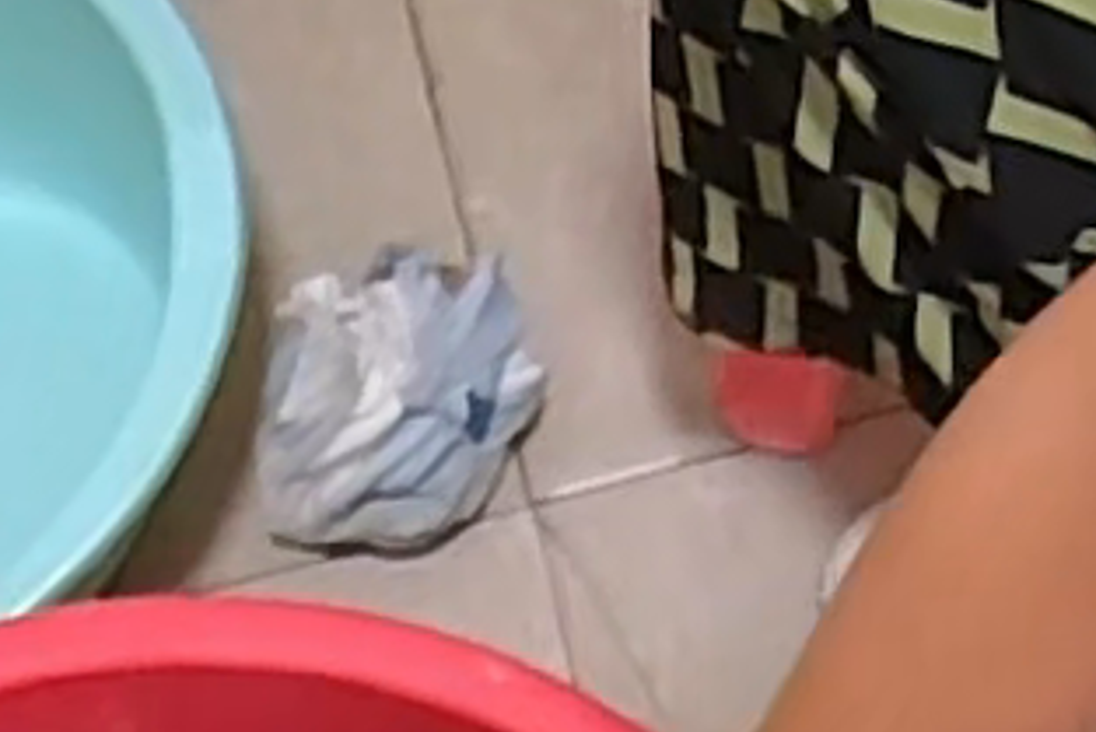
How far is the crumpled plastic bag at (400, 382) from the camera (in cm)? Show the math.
Opposite edges: (397, 245), (397, 556)
Actual size ≈ 12.7 cm
Size in the image = 556 - 245 = 311 px
Focal length ≈ 2050 px
Distance = focal length × actual size / size in the image = 2050 × 12.7 / 311 = 83.7 cm
